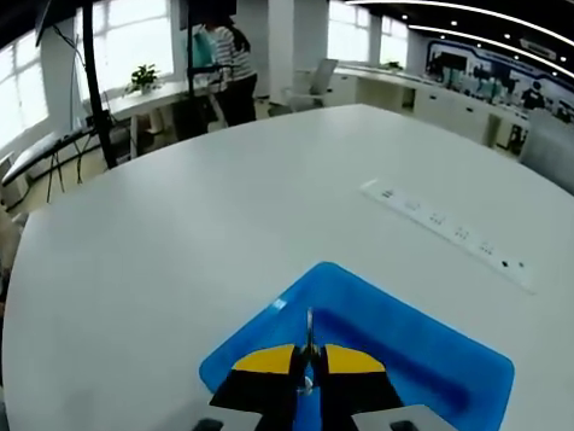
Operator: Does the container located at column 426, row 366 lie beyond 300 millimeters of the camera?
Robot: No
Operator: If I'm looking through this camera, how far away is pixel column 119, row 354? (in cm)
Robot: 16.7 centimeters
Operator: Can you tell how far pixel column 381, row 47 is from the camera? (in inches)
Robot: 183.0 inches
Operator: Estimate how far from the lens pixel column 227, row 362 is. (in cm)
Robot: 13.1 centimeters
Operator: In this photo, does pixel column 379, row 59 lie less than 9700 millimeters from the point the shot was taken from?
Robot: Yes
